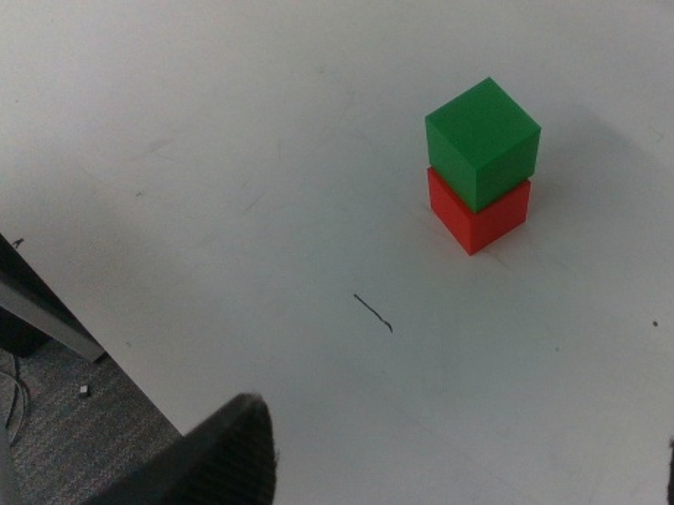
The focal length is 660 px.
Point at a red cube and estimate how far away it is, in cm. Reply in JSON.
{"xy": [475, 227], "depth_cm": 43.3}
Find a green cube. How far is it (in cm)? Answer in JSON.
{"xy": [482, 132], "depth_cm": 38.4}
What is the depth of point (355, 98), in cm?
53.2
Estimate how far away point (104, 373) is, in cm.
133.7
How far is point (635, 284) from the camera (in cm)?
45.0
